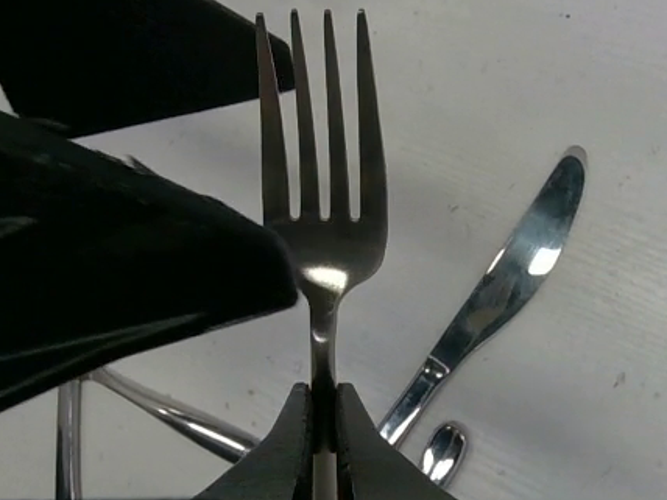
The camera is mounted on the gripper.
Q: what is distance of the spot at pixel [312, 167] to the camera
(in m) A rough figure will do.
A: 0.13 metres or so.
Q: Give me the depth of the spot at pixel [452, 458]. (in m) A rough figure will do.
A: 0.26 metres, roughly.
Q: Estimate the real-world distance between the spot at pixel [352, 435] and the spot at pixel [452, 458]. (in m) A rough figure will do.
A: 0.18 metres or so.
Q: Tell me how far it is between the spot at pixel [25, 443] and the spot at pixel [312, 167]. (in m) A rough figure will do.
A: approx 0.31 metres
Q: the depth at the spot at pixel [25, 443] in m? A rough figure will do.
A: Depth: 0.36 metres.
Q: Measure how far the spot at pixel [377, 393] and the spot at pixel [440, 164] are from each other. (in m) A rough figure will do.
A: It's about 0.11 metres.
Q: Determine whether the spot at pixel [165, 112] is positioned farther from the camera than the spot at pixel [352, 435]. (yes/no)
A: yes
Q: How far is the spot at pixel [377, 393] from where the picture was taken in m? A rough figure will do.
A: Looks like 0.28 metres.
